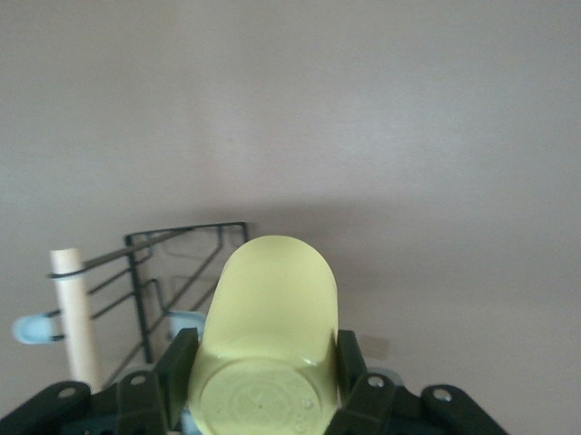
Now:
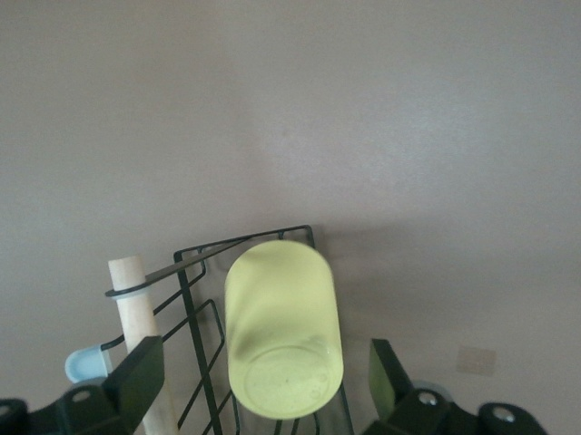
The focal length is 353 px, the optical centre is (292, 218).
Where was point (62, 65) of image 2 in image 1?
[26, 48]
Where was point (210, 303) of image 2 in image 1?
[153, 281]
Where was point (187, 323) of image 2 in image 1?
[132, 297]
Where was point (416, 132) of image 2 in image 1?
[343, 151]
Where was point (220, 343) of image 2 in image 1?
[159, 316]
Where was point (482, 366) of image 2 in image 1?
[378, 351]
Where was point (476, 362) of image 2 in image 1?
[373, 347]
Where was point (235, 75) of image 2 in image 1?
[191, 81]
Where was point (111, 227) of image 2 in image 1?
[68, 205]
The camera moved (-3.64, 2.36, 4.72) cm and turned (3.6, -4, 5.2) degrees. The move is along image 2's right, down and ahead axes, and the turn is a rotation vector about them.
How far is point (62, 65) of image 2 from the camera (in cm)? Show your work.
Match in image 1: (26, 48)
Lens distortion: small
Without the rotation = (26, 48) rotated by (-3.6, 4, -5.2) degrees = (57, 104)
Shift in y = 104 − 65 = 39 px
Pixels from centre = 104 − 218 = -114 px
Depth = (focal length × move down − pixels from centre × move ahead) / shift = (353 × 2.36 − (-114) × 4.72) / 39 = (833.08 − (-538.08)) / 39 = 1371.16 / 39 = 35.2 cm
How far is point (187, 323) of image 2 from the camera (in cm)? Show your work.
Match in image 1: (132, 297)
Lens distortion: small
Without the rotation = (132, 297) rotated by (-3.6, 4, -5.2) degrees = (167, 331)
Shift in x = 167 − 187 = -20 px
Pixels from centre = 167 − 292 = -125 px
Depth = (focal length × move right − pixels from centre × move ahead) / shift = (353 × (-3.64) − (-125) × 4.72) / (-20) = (-1284.92 − (-590)) / (-20) = -694.92 / (-20) = 34.7 cm
